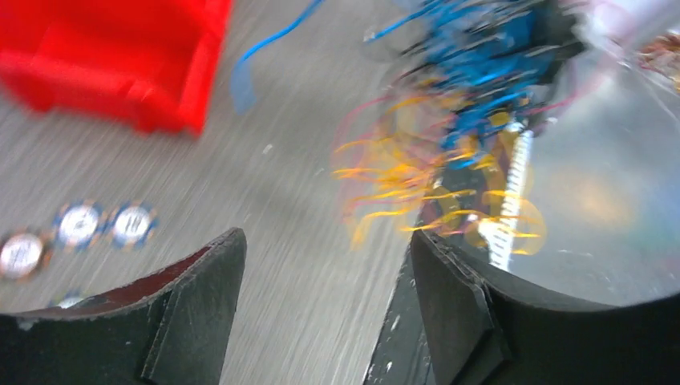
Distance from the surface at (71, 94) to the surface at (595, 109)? about 28.7 in
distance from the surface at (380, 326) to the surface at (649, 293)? about 16.3 in
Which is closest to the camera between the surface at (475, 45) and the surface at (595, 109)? the surface at (475, 45)
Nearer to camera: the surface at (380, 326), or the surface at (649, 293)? the surface at (380, 326)
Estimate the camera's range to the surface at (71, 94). about 11.8 in
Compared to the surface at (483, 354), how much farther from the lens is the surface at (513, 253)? about 13.8 in
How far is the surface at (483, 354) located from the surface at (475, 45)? about 4.6 in
